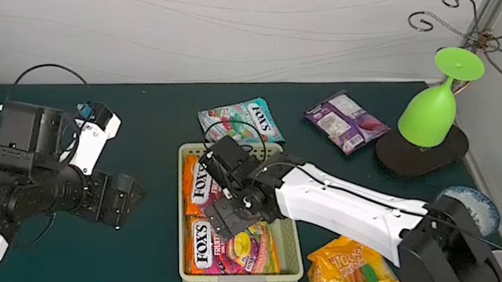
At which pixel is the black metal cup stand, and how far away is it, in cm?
(480, 43), 87.8 cm
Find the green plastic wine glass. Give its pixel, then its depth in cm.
(427, 118), 87.3 cm
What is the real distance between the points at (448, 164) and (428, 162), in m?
0.042
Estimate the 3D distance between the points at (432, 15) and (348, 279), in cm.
49.7
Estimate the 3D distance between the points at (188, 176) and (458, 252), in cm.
54.1
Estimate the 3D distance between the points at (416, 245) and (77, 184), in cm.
38.8
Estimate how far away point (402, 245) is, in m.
0.504
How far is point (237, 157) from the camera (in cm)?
74.2
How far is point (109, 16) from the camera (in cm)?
112.5
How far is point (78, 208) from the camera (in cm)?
63.9
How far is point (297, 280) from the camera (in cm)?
86.1
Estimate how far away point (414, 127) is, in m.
0.896
